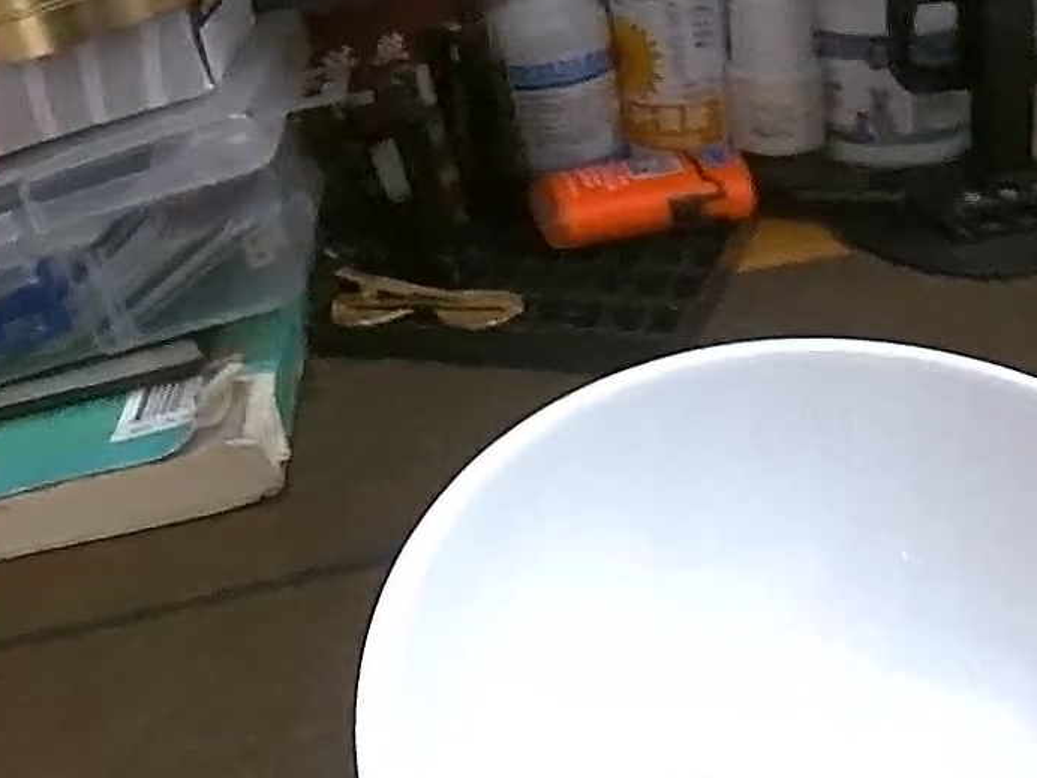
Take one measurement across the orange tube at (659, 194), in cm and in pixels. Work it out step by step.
Actual span ≈ 6.8 cm
Endpoints: (533, 214), (754, 180)
Span in the image = √((754 − 533)² + (214 − 180)²) = 224 px
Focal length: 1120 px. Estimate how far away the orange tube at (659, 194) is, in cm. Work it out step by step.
Depth = focal length × actual span / span in the image = 1120 × 6.8 / 224 = 34.0 cm
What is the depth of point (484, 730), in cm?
13.7
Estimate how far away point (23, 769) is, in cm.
21.9
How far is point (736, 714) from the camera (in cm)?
15.8
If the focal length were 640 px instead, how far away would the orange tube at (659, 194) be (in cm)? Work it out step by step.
Depth = focal length × actual span / span in the image = 640 × 6.8 / 224 = 19.4 cm
